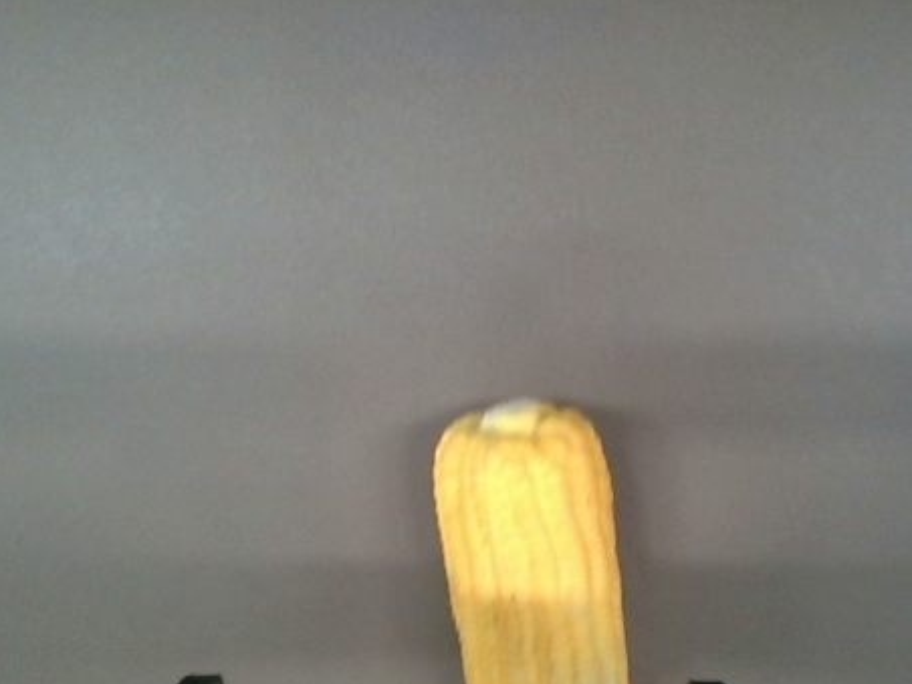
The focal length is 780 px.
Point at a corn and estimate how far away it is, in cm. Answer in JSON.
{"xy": [519, 471], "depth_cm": 20.5}
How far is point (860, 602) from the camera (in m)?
0.248
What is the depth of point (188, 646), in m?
0.265
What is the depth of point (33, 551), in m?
0.262
